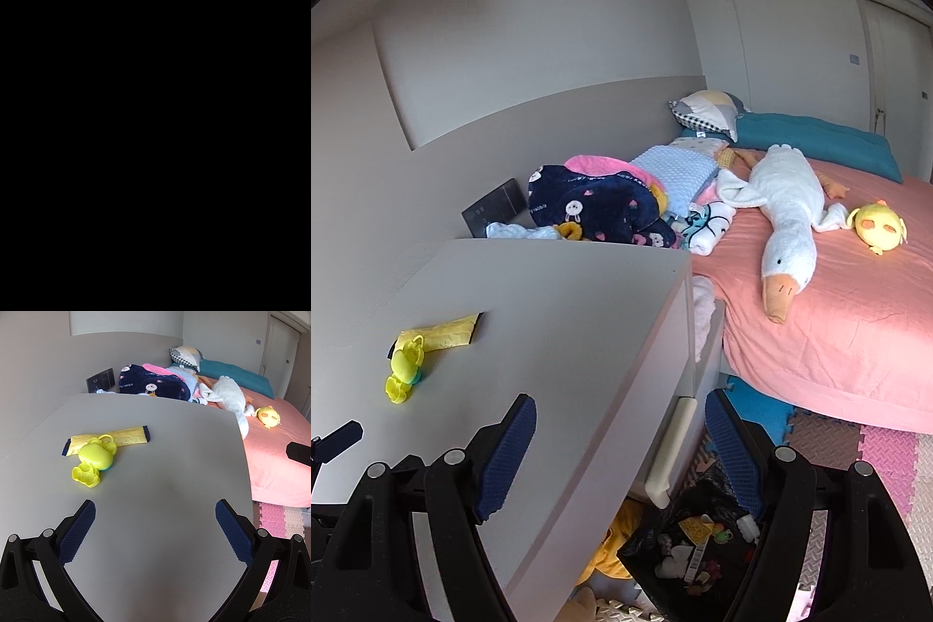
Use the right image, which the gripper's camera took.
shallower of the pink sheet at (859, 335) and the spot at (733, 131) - The pink sheet at (859, 335).
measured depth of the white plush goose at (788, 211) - 698 millimeters.
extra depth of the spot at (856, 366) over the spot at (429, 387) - 334 millimeters.
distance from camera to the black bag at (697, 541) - 602 millimeters.
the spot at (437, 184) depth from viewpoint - 473 millimeters.
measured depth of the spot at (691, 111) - 1350 millimeters.
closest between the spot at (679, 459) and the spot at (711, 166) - The spot at (679, 459).
